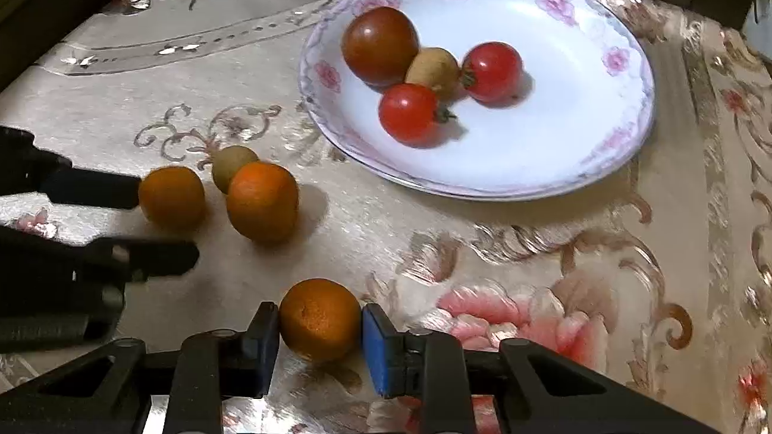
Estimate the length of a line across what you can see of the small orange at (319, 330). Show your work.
True size ~ 2.8 cm
Endpoints: (319, 278), (319, 365)
Size in pixels = 365 - 278 = 87 px
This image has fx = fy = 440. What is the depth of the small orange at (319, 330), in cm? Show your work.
Depth = focal length * true size / size in pixels = 440 * 2.8 / 87 = 14.2 cm
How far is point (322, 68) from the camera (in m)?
0.219
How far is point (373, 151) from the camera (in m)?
0.191
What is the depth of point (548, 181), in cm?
15.9
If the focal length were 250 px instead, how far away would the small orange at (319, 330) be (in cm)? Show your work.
Depth = focal length * true size / size in pixels = 250 * 2.8 / 87 = 8.0 cm
